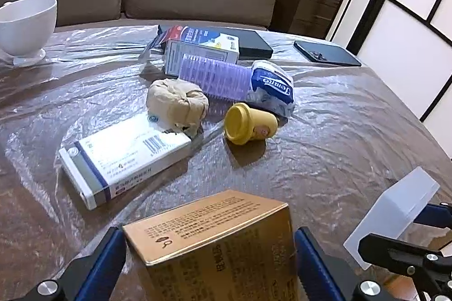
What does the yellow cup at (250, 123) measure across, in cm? 4.6 cm
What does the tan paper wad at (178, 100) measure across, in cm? 5.1 cm
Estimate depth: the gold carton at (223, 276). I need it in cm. 8.4 cm
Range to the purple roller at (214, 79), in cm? 26.0 cm
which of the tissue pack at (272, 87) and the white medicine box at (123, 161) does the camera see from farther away the tissue pack
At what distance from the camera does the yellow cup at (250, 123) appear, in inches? 9.0 in
